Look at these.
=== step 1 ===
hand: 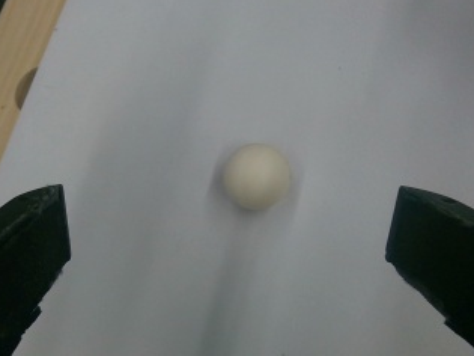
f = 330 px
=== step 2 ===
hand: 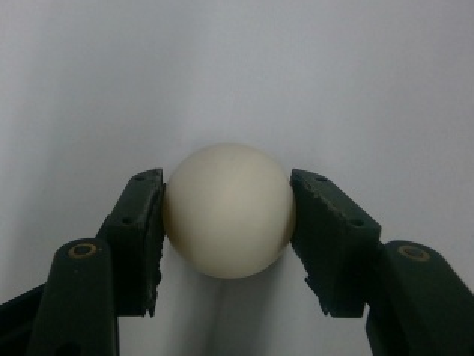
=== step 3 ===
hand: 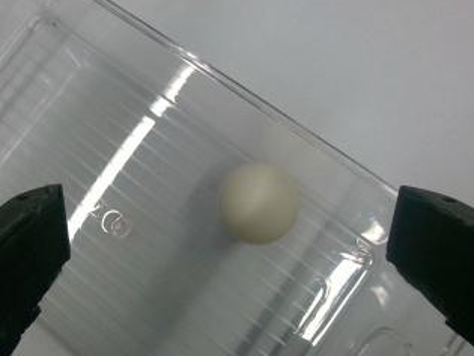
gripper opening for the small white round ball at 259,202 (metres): 0.039
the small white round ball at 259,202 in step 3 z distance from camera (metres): 0.153
